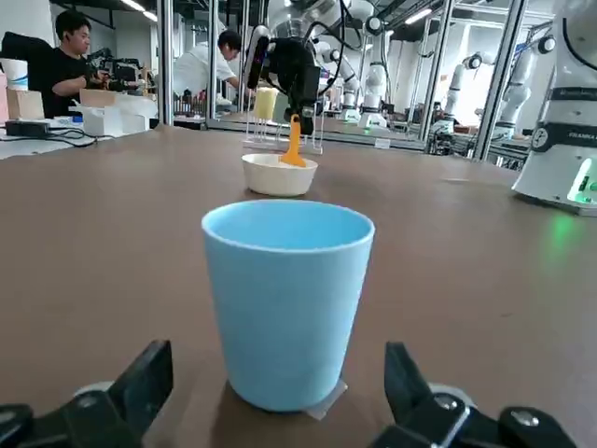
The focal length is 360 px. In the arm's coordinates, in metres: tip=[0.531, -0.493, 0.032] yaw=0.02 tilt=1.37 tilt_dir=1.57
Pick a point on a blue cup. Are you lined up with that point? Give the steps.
Blue cup: pixel (286, 302)
Where the gripper would land if lowered straight down: (275, 408)
Offset right in the image ≈ 0.001 m
Offset up in the image ≈ -0.013 m (measured in the arm's xy plane; from this camera angle, the point appears above the landing spot)
Image right, in the arm's axes = (cos(yaw), sin(yaw)) = (cos(0.02), sin(0.02)) = (1.000, 0.020)
Image up, in the arm's axes = (-sin(yaw), cos(yaw)) = (-0.020, 1.000)
Move = offset right × image right + offset up × image up = 0.001 × (1.000, 0.020) + (-0.013) × (-0.020, 1.000) = (0.001, -0.013) m
Target = tip + move = (0.531, -0.493) + (0.001, -0.013) = (0.532, -0.506) m
Distance to move = √(0.001² + (-0.013)²) = 0.013 m
Lined up (within 0.02 m)? 0.013 < 0.02, so yes
